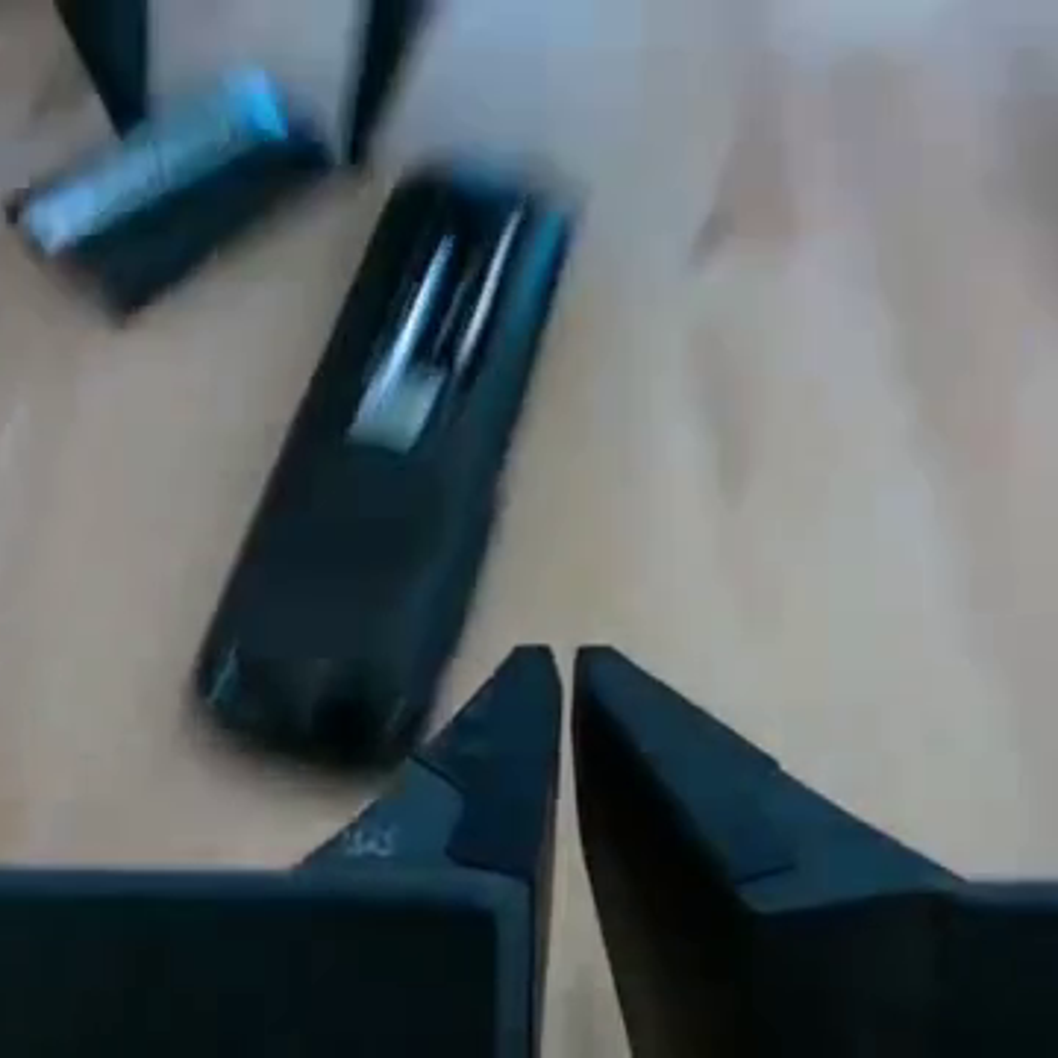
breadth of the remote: 4.3 cm
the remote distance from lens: 18.2 cm
